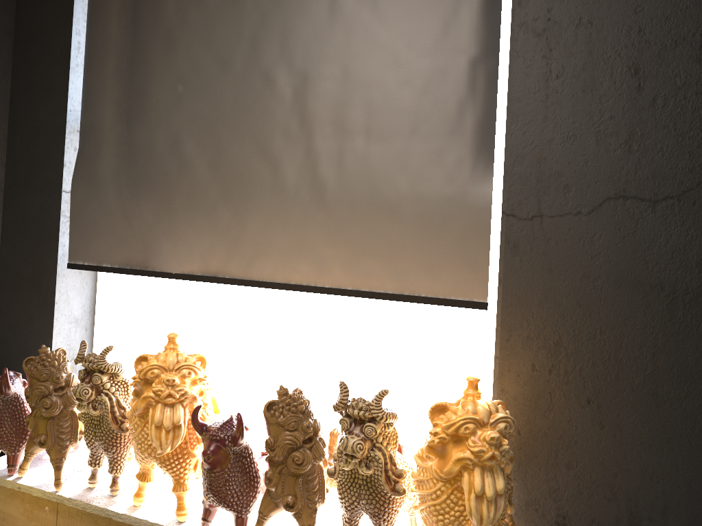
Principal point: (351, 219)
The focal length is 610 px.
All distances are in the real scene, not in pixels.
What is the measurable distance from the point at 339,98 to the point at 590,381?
1.48 meters

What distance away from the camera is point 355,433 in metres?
1.82

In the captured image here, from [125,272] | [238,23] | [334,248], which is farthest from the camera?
[125,272]

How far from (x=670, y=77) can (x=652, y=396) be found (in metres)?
1.02

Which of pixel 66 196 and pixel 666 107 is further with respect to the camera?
pixel 66 196

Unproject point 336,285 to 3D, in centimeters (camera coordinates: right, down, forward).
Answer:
(-6, 28, 258)

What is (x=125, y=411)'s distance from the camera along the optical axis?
2275 mm

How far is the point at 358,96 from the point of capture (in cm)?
258

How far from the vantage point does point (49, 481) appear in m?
2.38

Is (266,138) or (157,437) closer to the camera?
(157,437)

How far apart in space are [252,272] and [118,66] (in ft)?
4.32

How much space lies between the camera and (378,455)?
182cm

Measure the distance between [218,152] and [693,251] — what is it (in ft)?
6.47

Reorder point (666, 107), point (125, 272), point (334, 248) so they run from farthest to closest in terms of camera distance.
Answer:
point (125, 272) → point (334, 248) → point (666, 107)

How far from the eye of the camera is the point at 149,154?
2960 mm

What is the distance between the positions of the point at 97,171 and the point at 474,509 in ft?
7.97

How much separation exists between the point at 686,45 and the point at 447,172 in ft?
3.00

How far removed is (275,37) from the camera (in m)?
2.75

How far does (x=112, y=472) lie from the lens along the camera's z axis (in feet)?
7.46

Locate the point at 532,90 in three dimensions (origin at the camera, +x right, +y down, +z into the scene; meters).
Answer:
(0.63, -0.45, 2.09)

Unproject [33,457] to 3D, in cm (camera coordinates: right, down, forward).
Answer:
(-126, 95, 241)

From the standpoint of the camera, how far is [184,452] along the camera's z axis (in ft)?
6.93

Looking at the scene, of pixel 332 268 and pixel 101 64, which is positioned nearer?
pixel 332 268
